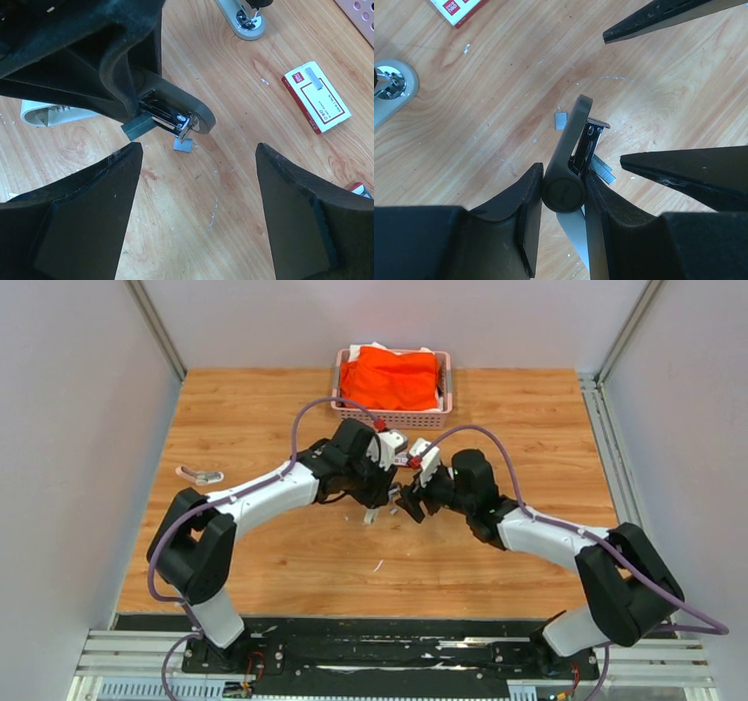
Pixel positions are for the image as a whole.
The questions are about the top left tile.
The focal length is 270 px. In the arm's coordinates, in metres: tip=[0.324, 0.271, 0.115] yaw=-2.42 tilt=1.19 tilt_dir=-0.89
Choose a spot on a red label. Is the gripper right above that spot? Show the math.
Red label: pixel (298, 77)
Spot straight below the gripper: (190, 170)
Gap right in the image ~ 0.105 m
Gap up in the image ~ 0.092 m
Image right, in the arm's axes = (cos(yaw), sin(yaw)) = (cos(-2.42), sin(-2.42)) = (-0.751, -0.661)
Image up, in the arm's axes = (-sin(yaw), cos(yaw)) = (0.661, -0.751)
Move = gap right * image right + gap up * image up = 0.105 * (-0.751, -0.661) + 0.092 * (0.661, -0.751) = (-0.018, -0.138) m
New position = tip + move = (0.324, 0.271) + (-0.018, -0.138) = (0.306, 0.133) m
Length of the move = sqrt((-0.018)**2 + (-0.138)**2) = 0.139 m
Lined up (within 0.02 m)? 0.139 >= 0.02, so no
